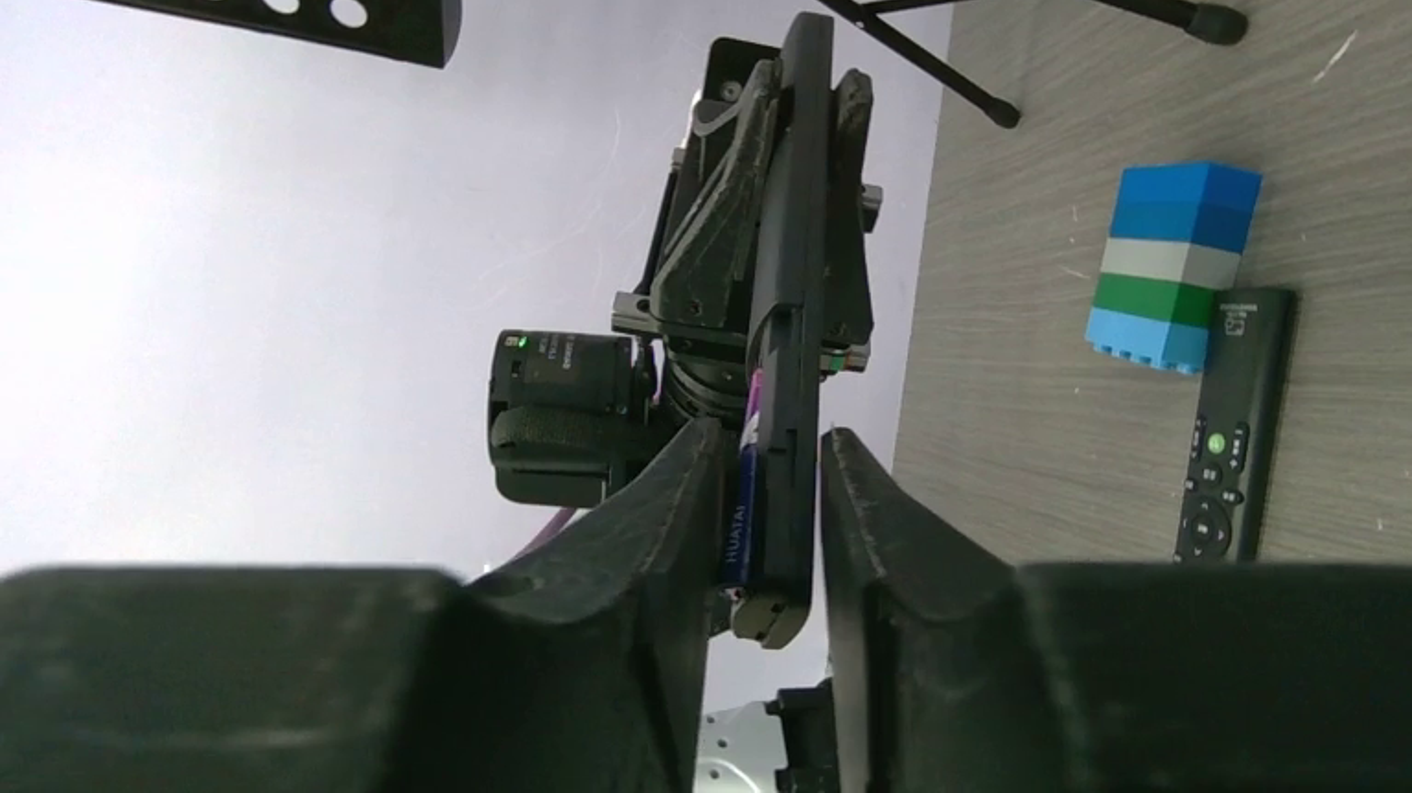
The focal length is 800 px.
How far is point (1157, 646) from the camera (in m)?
0.032
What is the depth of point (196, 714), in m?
0.030
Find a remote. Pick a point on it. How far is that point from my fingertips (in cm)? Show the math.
Where the fingertips would meet: pixel (768, 444), depth ≈ 14.9 cm
Remote: pixel (1221, 490), depth ≈ 35.9 cm
Forward = object depth - fingertip depth = 35.9 - 14.9 = 21.0 cm
Right of the fingertips ≈ 20.1 cm
Down from the fingertips ≈ 4.5 cm
Distance = sqrt(forward^2 + right^2 + down^2) = sqrt(21.0^2 + 20.1^2 + 4.5^2) = 29.4 cm
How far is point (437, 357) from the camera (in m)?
0.726
